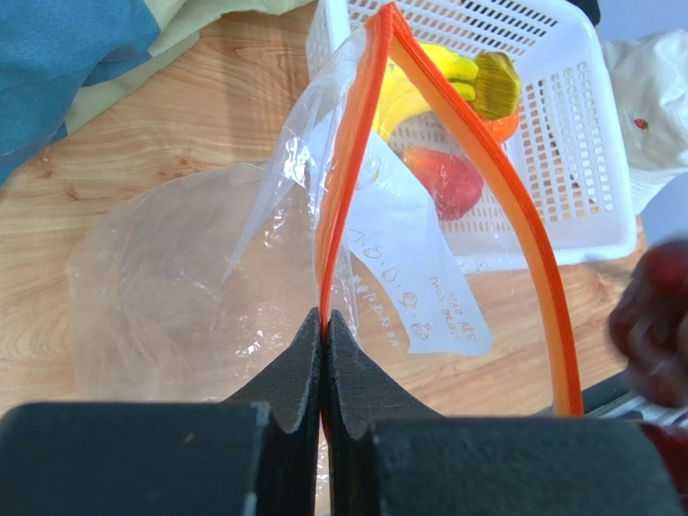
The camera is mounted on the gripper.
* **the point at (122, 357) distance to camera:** 0.282 meters
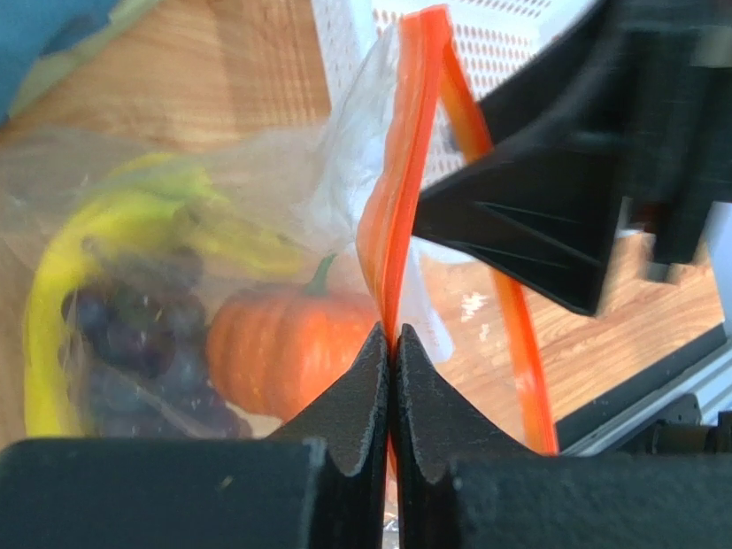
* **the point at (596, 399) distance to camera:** 0.563 meters
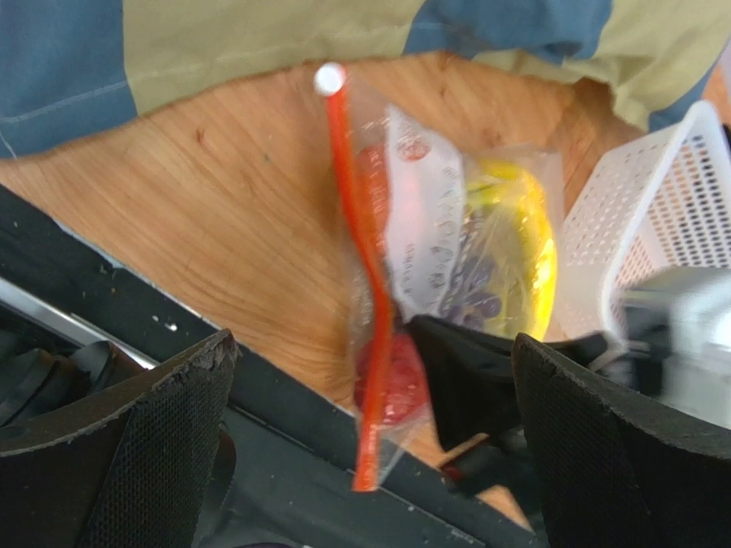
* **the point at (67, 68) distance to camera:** 0.214 meters
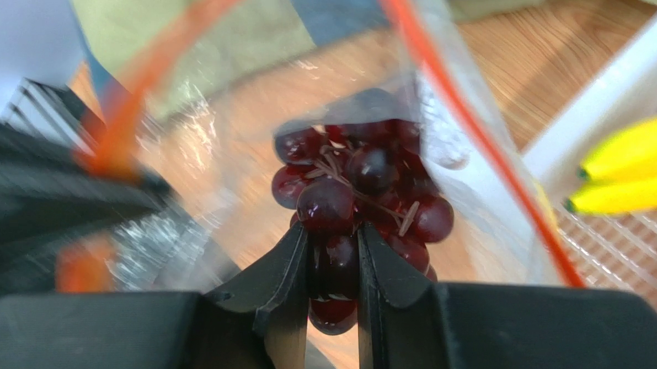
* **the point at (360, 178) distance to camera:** 0.143 meters
